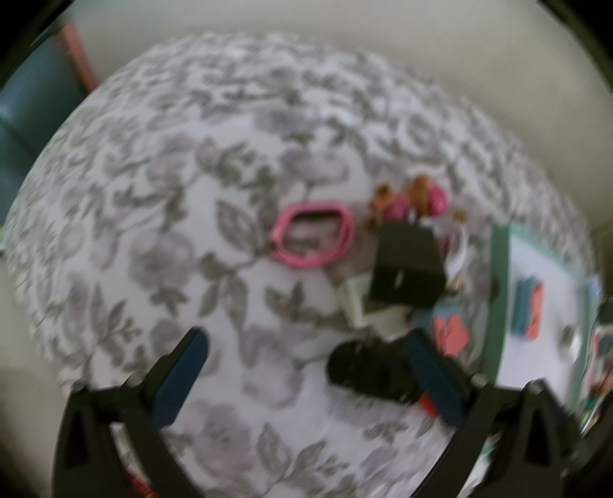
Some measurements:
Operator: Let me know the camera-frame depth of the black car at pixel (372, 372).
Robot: 5.6 inches
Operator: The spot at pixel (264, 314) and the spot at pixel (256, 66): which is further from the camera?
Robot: the spot at pixel (256, 66)
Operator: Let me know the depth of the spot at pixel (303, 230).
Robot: 7.6 inches
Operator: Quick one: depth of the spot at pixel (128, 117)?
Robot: 9.2 inches
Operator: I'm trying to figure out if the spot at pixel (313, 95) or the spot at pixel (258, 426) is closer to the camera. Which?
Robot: the spot at pixel (258, 426)
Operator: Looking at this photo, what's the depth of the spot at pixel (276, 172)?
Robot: 8.1 inches
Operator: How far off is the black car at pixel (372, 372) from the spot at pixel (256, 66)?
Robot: 16.6 inches
